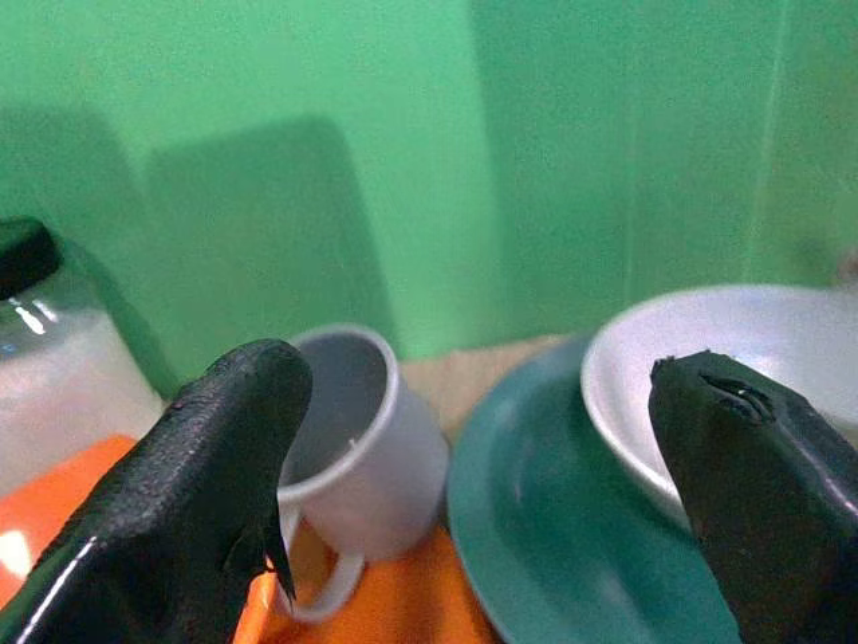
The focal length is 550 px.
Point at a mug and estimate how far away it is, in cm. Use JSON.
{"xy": [368, 459], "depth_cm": 19.5}
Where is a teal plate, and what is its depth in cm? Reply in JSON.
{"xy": [570, 557], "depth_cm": 22.5}
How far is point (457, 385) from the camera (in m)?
0.364
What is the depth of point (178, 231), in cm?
34.3
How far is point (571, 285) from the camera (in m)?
0.368
